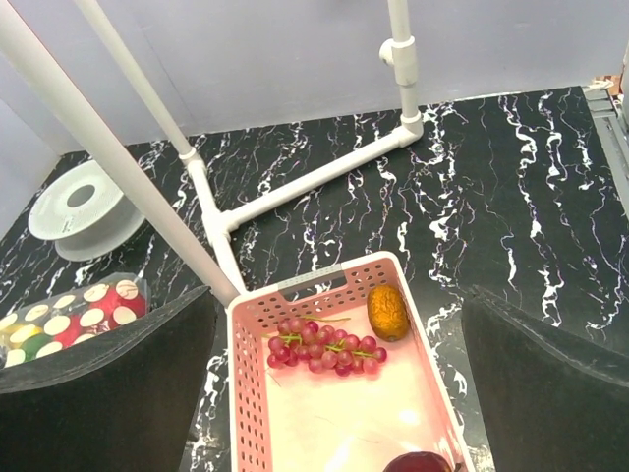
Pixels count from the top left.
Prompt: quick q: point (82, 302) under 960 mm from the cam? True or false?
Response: true

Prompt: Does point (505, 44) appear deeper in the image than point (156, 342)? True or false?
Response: true

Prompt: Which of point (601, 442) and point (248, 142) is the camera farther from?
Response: point (248, 142)

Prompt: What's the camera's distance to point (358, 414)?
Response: 468 mm

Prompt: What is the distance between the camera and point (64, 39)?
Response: 809 mm

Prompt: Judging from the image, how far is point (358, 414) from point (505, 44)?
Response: 608 mm

